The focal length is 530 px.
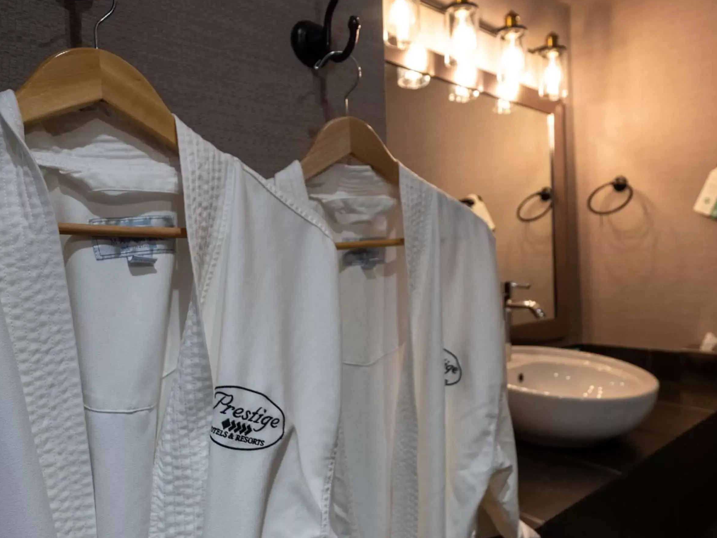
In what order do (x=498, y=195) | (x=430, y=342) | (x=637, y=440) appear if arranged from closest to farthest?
1. (x=430, y=342)
2. (x=637, y=440)
3. (x=498, y=195)

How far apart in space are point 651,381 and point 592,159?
1053 mm

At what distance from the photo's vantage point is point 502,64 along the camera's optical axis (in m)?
1.70

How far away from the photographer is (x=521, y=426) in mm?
1221

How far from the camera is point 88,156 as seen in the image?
1.93 feet

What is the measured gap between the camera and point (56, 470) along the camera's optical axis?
1.71 ft

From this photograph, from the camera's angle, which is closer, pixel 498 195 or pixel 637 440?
pixel 637 440

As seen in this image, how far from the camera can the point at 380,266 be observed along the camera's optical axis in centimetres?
84

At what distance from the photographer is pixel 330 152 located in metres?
0.75

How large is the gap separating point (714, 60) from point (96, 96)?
1.93 meters

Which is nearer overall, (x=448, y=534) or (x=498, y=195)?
(x=448, y=534)

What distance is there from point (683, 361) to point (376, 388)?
1410 millimetres

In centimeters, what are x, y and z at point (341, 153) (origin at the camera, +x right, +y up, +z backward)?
(-2, 16, -75)

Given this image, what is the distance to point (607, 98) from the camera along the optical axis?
6.44 feet

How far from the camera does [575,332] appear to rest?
6.73ft

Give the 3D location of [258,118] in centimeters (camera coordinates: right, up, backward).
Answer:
(-15, 23, -83)

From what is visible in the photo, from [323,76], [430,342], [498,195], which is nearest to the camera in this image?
[430,342]

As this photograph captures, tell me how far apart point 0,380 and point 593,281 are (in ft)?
6.56

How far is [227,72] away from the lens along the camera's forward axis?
2.60 ft

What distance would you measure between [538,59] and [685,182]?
68 cm

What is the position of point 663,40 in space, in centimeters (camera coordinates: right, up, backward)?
(108, 81, -181)

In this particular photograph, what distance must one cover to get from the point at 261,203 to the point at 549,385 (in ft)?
3.85

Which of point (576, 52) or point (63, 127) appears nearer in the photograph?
point (63, 127)
